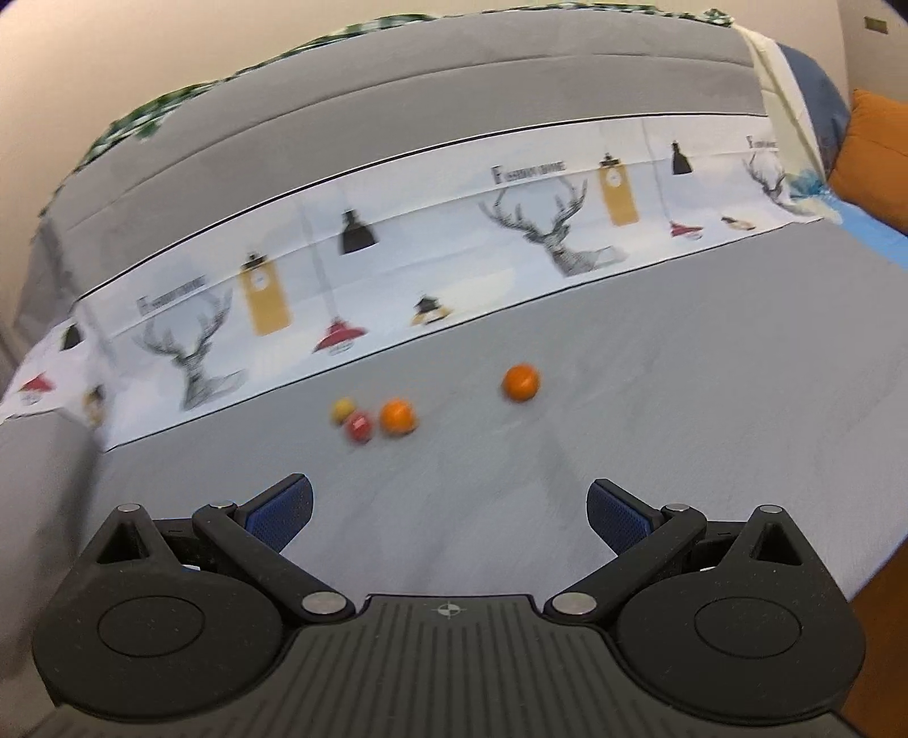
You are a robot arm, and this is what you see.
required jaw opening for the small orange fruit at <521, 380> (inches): 1.6
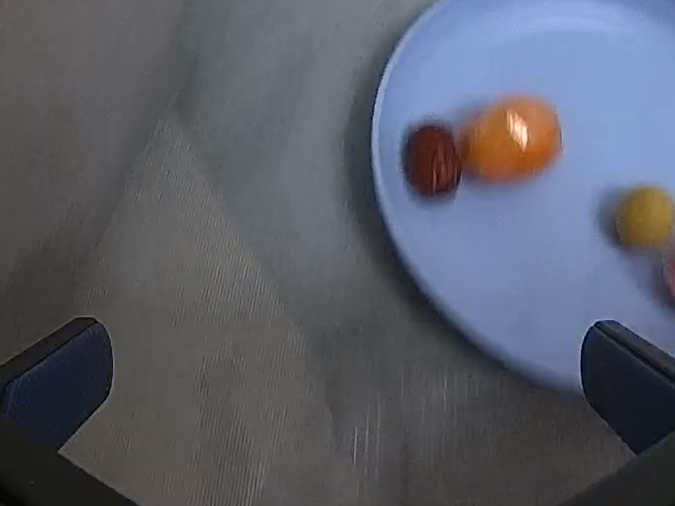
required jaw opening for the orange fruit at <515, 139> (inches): 1.5
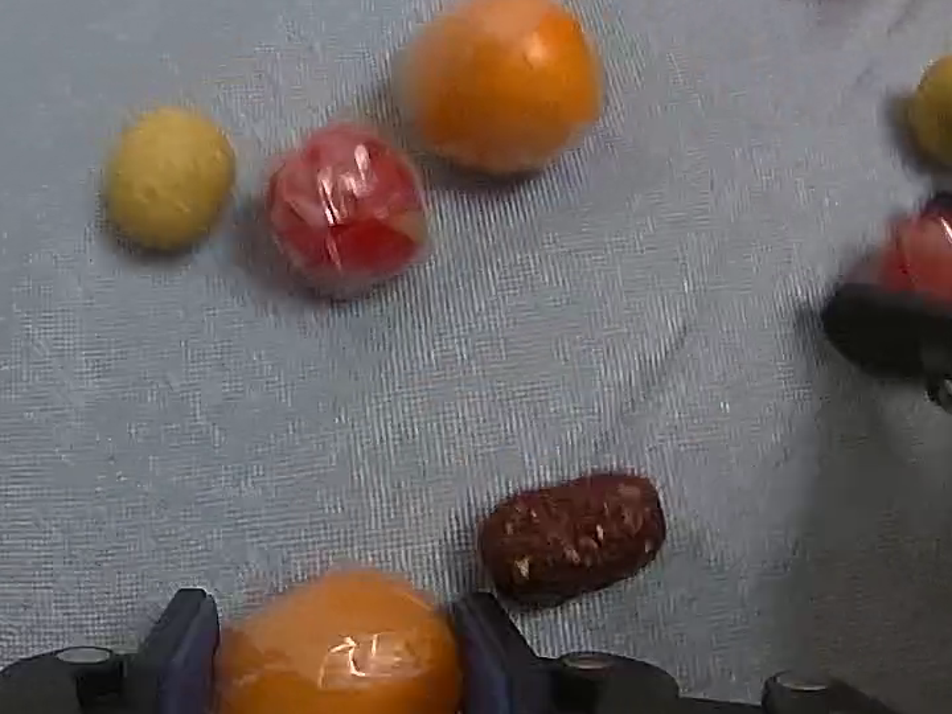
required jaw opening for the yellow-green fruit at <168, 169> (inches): 1.0
